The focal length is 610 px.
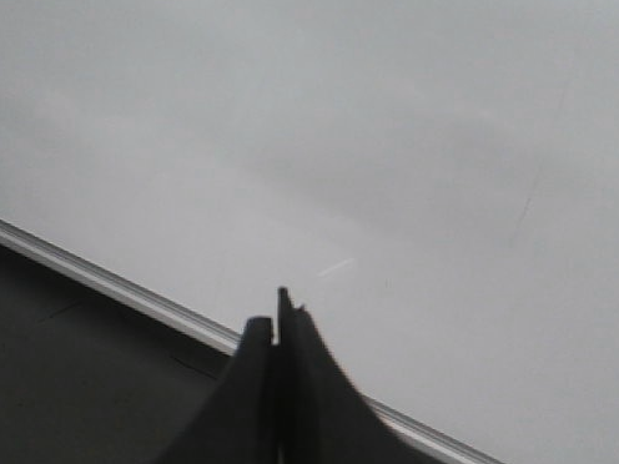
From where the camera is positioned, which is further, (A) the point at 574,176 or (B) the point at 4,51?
(B) the point at 4,51

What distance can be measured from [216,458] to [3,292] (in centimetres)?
121.0

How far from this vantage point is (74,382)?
107.4 cm

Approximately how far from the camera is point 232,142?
1.170ft

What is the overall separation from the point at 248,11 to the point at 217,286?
0.173 meters

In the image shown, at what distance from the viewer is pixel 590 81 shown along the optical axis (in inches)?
11.46

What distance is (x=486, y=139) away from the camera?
1.029 ft

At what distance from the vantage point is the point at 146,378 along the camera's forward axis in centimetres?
109.6

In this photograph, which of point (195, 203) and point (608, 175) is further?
point (195, 203)

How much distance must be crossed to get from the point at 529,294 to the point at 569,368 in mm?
47

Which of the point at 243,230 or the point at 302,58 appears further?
the point at 243,230

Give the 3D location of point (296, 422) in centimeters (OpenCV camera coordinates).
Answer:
(-0.2, 2.4, 8.1)

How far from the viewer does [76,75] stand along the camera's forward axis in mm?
372

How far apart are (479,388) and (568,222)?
0.369 ft

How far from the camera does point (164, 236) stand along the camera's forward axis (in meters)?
0.397

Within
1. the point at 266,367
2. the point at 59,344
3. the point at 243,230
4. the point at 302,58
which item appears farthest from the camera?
the point at 59,344

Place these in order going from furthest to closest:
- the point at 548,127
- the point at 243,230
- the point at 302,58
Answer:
the point at 243,230
the point at 302,58
the point at 548,127

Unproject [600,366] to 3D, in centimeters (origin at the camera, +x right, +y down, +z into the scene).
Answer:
(15.2, 7.0, 34.1)

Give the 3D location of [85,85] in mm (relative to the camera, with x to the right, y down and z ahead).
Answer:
(-140, -91, 373)

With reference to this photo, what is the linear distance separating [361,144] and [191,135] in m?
0.104

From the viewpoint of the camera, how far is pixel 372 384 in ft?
1.286

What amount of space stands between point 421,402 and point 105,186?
241 millimetres

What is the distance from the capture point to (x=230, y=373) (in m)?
0.091
